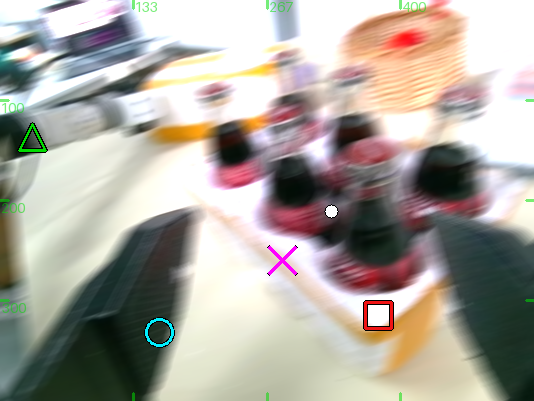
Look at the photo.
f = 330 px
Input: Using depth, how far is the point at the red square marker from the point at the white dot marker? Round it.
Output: 10 centimetres
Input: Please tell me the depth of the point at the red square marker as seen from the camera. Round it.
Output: 18 centimetres
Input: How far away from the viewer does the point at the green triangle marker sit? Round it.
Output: 43 centimetres
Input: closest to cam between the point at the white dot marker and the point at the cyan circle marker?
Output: the point at the cyan circle marker
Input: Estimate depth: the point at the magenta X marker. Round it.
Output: 23 centimetres
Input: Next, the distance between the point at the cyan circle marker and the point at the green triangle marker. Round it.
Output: 47 centimetres
